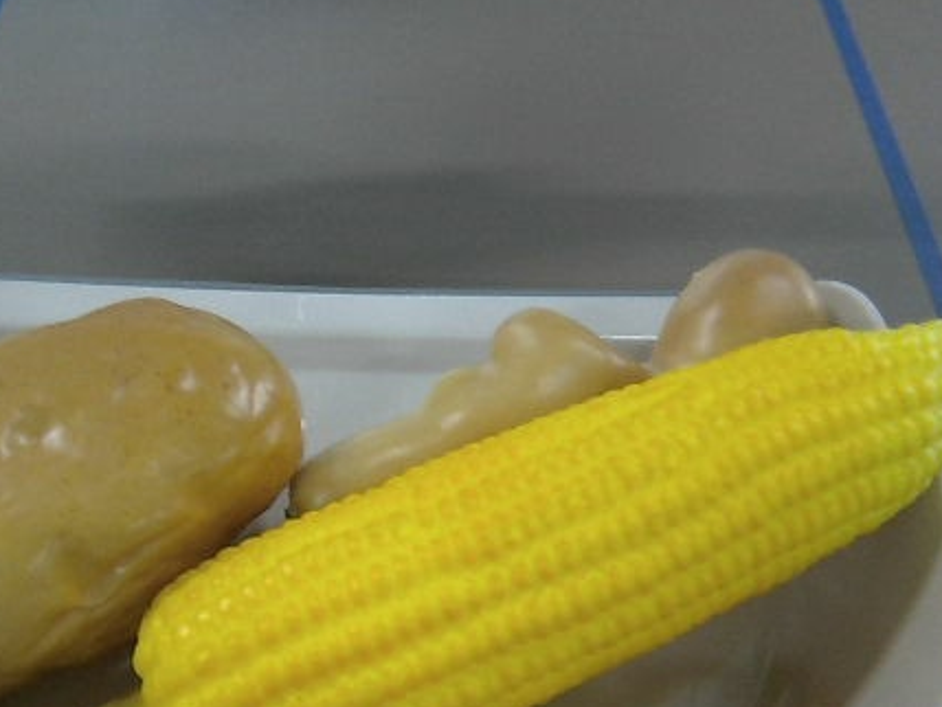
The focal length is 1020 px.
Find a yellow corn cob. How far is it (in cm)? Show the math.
Position in the image: (411, 613)
Endpoints: (471, 445), (578, 684)
Span in pixels = √((578 − 471)² + (684 − 445)²) = 262 px
Actual span ≈ 4.6 cm
Depth = focal length × actual span / span in pixels = 1020 × 4.6 / 262 = 17.9 cm
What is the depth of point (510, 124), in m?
0.429
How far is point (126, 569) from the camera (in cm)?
18.6
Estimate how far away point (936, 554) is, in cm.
18.9
